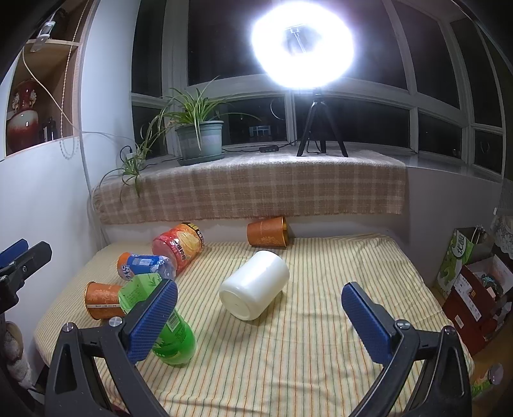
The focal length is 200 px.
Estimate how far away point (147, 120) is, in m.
0.854
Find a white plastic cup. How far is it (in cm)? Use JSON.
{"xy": [255, 285], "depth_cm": 25.8}
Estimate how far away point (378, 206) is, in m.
0.425
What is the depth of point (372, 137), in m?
1.045
